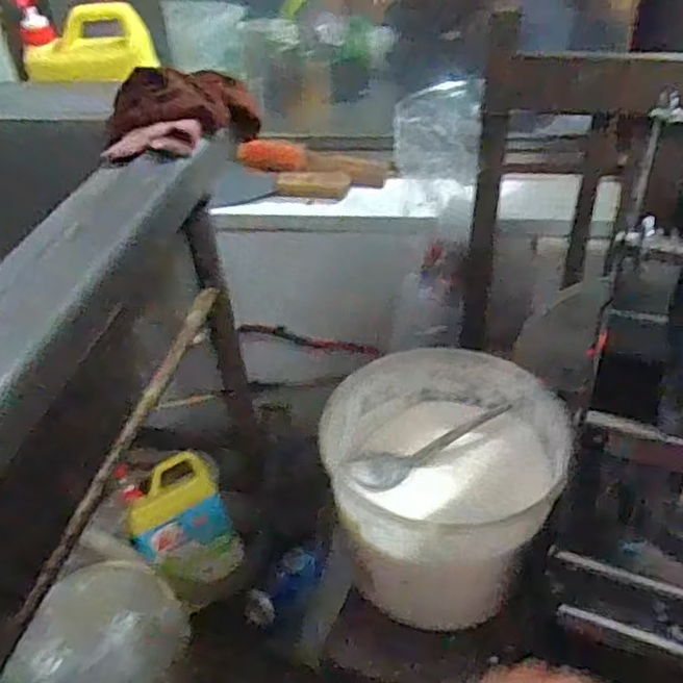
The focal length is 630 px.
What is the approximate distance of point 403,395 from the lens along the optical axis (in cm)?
64.0

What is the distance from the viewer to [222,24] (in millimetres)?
1372

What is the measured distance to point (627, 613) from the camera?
45.7cm

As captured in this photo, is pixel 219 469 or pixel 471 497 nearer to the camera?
pixel 471 497

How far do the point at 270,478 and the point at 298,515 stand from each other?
0.259 feet

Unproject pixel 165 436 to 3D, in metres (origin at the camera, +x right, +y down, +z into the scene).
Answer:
(-0.281, 0.152, 1.008)

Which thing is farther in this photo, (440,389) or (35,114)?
(35,114)

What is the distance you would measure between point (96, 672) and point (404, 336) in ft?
1.866

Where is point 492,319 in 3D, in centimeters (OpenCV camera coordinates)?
(20.1, -3.0, 83.9)

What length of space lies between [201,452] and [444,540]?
24.88 inches

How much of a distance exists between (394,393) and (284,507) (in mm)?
497

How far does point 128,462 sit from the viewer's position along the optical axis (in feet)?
3.217

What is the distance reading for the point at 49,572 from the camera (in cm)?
53.7

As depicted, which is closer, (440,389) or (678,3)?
(440,389)

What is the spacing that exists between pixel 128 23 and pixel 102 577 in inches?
27.78

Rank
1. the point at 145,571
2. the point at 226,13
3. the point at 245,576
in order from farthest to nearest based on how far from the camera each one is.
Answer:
the point at 226,13, the point at 245,576, the point at 145,571

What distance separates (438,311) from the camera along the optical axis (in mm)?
758

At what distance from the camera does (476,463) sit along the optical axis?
1.908ft

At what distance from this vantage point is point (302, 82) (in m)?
1.390

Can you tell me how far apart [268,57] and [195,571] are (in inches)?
40.10

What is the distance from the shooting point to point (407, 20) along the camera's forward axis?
1.417m

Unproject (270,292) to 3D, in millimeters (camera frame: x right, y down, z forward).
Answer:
(-109, -75, 963)

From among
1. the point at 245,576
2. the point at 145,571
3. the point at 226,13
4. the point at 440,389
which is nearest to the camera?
the point at 440,389
